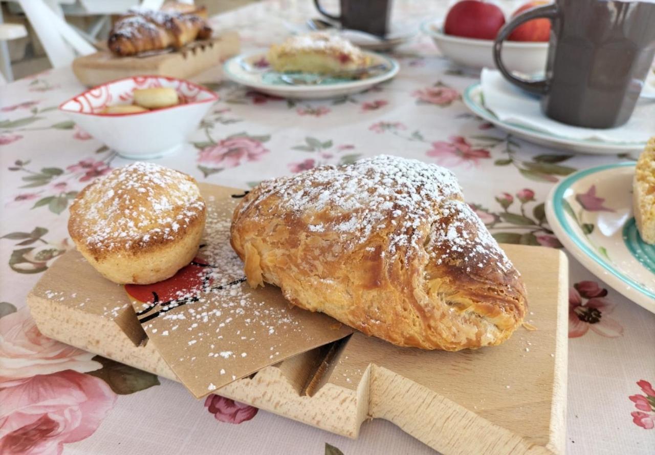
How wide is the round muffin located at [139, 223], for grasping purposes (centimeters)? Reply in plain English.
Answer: The round muffin located at [139, 223] has a width of 6.9 cm.
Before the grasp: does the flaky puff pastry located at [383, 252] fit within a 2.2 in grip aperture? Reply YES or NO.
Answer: NO.
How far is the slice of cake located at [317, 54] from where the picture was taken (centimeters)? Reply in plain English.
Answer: The distance between the lens and the slice of cake located at [317, 54] is 63.3 cm.
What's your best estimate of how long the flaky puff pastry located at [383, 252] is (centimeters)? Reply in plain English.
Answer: The real-world length of the flaky puff pastry located at [383, 252] comes to approximately 13.7 cm.
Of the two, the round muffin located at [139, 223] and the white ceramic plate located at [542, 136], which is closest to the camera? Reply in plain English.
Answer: Of the round muffin located at [139, 223] and the white ceramic plate located at [542, 136], the shallower in depth is the round muffin.
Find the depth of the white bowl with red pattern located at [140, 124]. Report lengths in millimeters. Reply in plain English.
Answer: The distance between the lens and the white bowl with red pattern located at [140, 124] is 458 mm.
